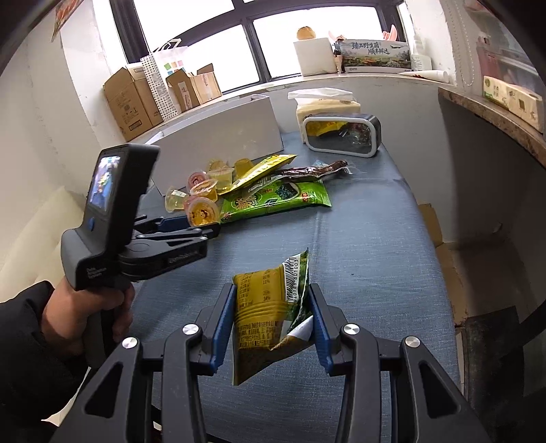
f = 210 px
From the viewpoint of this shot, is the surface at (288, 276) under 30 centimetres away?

Yes.

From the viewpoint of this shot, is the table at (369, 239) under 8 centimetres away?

No.

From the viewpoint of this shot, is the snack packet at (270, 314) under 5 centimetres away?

No.

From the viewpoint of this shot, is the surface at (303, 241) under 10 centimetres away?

No.

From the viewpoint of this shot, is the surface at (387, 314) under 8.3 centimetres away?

No.

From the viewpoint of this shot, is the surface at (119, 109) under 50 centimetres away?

No.

